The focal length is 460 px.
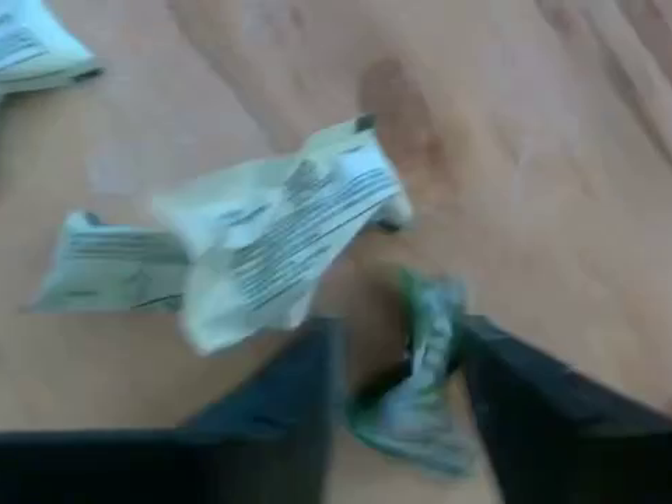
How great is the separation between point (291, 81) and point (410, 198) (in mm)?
35

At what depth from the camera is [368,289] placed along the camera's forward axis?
0.092 meters

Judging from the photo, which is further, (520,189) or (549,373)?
(520,189)

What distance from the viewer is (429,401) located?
0.089 metres

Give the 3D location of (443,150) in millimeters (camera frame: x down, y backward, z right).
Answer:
(-22, -97, 23)

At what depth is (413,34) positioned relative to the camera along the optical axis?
0.320 feet

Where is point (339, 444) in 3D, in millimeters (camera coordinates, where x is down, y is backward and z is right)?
(39, -91, 1)

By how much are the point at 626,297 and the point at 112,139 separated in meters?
0.113

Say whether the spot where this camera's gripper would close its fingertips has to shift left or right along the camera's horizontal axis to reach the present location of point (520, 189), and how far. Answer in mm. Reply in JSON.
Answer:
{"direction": "right", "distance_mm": 24}

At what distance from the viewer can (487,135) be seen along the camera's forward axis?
0.098 meters

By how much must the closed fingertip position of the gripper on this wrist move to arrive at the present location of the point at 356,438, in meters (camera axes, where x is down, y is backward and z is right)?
(0.018, 0.018, -0.012)

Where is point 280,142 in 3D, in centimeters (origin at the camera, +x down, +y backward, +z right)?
(-2.3, -9.5, -1.1)

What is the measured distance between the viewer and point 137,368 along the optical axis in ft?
0.289

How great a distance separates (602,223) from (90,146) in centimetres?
10.8

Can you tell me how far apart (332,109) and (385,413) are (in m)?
0.063

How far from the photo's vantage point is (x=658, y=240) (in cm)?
9.9

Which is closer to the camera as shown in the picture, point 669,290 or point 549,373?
point 549,373

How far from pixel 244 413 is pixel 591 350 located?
3.05 inches

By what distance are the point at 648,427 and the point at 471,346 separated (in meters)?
0.040

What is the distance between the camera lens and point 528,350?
8.2 cm

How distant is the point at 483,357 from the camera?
8.6 cm

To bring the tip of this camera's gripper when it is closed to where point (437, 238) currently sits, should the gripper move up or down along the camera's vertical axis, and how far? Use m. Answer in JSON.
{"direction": "up", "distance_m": 0.022}

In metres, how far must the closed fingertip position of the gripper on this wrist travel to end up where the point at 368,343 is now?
0.019

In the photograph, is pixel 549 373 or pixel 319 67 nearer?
pixel 549 373

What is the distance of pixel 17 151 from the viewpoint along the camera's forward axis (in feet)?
0.290
